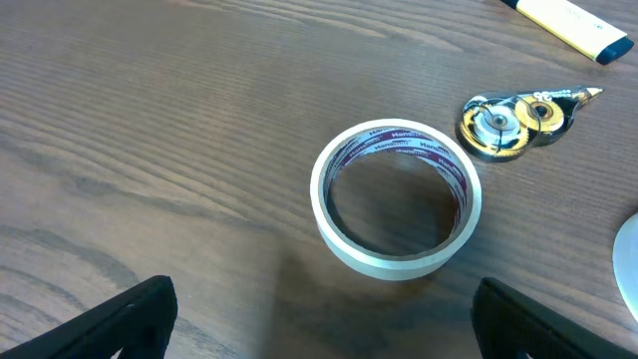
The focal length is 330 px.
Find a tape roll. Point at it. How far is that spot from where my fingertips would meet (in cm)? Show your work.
Where the fingertips would meet: at (318, 294), depth: about 9.5 cm
Tape roll: at (393, 135), depth: about 19.7 cm
Forward = object depth - fingertip depth = 19.7 - 9.5 = 10.2 cm
Right of the fingertips: about 4.5 cm
Down from the fingertips: about -6.1 cm
Total distance = sqrt(forward^2 + right^2 + down^2) = sqrt(10.2^2 + 4.5^2 + (-6.1)^2) = 12.7 cm
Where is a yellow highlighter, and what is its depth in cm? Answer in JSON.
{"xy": [592, 36], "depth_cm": 23.0}
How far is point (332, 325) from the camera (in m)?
0.17
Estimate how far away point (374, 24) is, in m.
0.27
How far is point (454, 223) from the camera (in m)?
0.19
